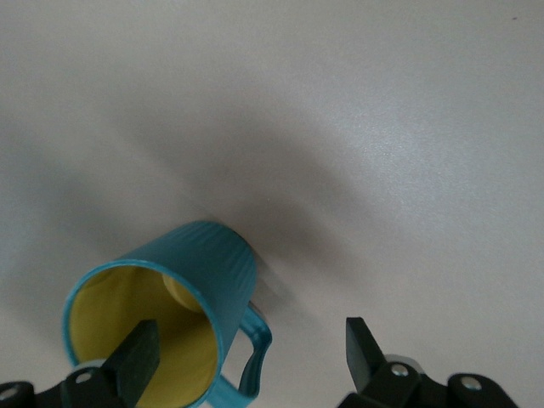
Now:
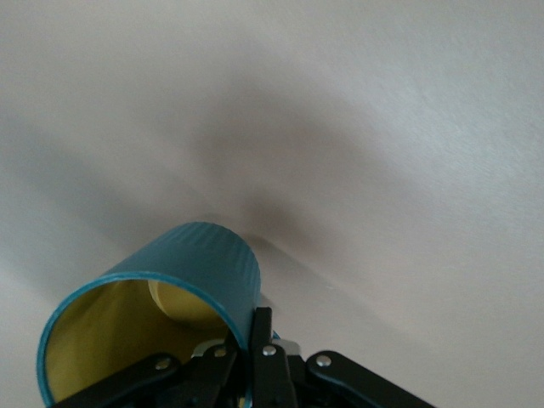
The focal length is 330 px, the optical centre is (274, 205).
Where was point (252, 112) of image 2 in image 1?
[177, 82]
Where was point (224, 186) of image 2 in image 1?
[149, 151]
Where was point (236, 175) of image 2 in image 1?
[160, 141]
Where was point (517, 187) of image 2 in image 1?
[408, 164]
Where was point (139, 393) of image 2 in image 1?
on the gripper
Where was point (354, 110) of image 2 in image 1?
[268, 86]
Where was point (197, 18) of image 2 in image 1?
out of view
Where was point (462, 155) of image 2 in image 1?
[362, 133]
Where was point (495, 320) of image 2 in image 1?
[391, 292]
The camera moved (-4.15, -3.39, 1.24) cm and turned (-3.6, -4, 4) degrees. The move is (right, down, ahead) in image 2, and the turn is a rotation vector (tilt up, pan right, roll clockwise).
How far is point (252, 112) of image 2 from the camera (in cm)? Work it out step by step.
Same point in image 1: (177, 82)
Lens distortion: small
Without the rotation = (177, 82) rotated by (3.6, 4, -4) degrees = (190, 67)
Parallax in x = 190 - 252 = -62 px
Pixels from centre = 190 - 274 = -84 px
Depth = (focal length * move right - pixels from centre * move ahead) / parallax = (330 * (-4.15) - (-84) * 1.24) / (-62) = (-1369.5 - (-104.16)) / (-62) = -1265.34 / (-62) = 20.4 cm
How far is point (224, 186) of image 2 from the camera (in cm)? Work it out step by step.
Same point in image 1: (149, 151)
Lens distortion: small
Without the rotation = (149, 151) rotated by (3.6, 4, -4) degrees = (169, 139)
Parallax in x = 169 - 224 = -55 px
Pixels from centre = 169 - 274 = -105 px
Depth = (focal length * move right - pixels from centre * move ahead) / parallax = (330 * (-4.15) - (-105) * 1.24) / (-55) = (-1369.5 - (-130.2)) / (-55) = -1239.3 / (-55) = 22.5 cm
